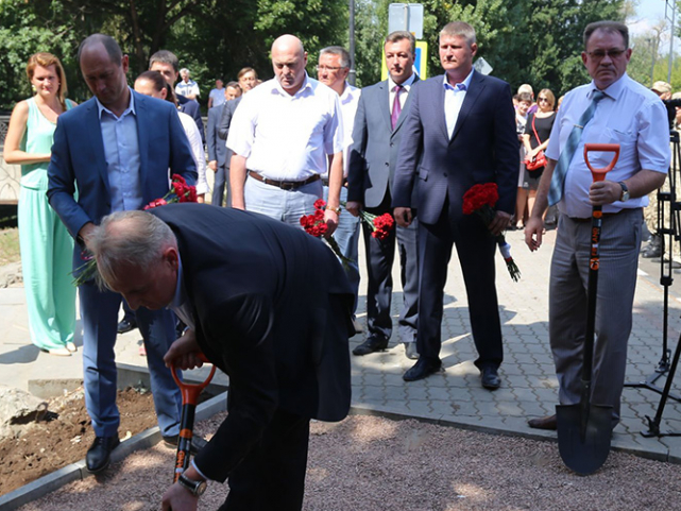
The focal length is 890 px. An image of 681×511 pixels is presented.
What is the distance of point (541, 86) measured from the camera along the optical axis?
43.9 meters

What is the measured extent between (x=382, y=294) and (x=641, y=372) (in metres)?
2.08

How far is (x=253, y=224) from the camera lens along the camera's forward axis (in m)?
3.11

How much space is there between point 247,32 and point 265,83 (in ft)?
84.5

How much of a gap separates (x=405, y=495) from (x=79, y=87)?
28.0m

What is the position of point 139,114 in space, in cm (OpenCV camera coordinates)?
(-110, -77, 488)

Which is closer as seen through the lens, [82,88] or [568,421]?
[568,421]

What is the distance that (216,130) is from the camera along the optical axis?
1160cm

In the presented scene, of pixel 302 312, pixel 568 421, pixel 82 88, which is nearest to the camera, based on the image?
pixel 302 312

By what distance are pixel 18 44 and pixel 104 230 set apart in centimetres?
2718

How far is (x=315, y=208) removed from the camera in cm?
607

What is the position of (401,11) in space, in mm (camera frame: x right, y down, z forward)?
(894, -3600, 13087)

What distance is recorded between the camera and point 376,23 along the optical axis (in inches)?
1728

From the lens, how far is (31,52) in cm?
2739

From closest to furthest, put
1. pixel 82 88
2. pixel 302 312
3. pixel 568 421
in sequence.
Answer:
1. pixel 302 312
2. pixel 568 421
3. pixel 82 88

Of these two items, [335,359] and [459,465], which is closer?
[335,359]

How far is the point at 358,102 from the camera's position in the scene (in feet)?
23.2

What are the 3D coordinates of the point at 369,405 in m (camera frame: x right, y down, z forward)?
(0.19, 0.98, 5.82)

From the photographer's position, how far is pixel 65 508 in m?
4.51

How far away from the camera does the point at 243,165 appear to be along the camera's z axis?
245 inches

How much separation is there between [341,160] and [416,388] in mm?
1689

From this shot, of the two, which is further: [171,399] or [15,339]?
[15,339]

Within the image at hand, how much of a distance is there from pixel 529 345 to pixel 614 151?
3128 mm
